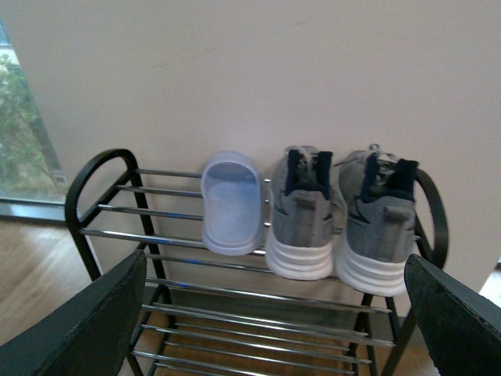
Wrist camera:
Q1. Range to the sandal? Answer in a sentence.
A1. The camera is 49.9 centimetres from the sandal.

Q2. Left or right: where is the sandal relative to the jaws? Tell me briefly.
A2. Confirmed: left.

